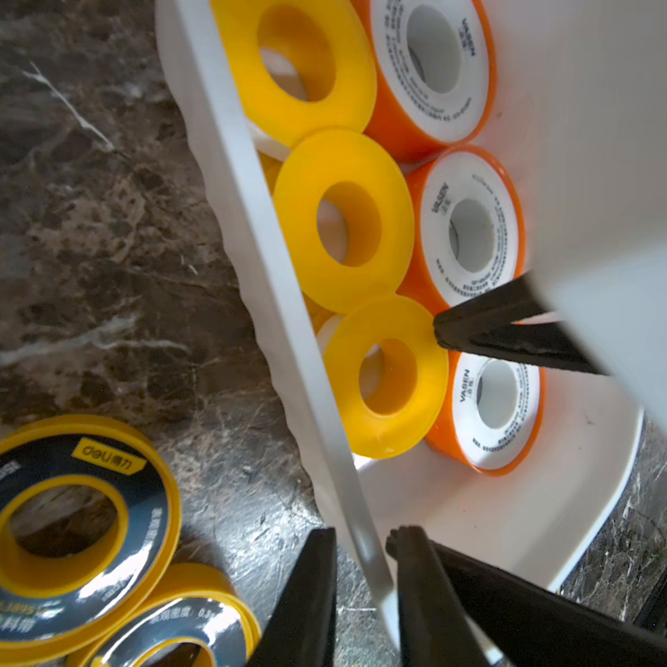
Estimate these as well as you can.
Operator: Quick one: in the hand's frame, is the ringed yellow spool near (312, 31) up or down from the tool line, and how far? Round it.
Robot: Up 5 inches
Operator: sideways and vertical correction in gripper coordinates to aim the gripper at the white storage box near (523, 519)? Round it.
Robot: Right 3 inches / down 2 inches
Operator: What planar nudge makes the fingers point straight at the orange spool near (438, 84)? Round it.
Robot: Right 1 inch and up 4 inches
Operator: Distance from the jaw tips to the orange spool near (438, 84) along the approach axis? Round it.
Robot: About 5 inches
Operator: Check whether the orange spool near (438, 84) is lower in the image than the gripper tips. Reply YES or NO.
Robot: NO
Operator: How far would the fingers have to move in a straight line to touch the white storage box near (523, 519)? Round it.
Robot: About 4 inches
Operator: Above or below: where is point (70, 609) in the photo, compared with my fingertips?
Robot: Below
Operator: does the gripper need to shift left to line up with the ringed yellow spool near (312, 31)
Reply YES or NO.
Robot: YES
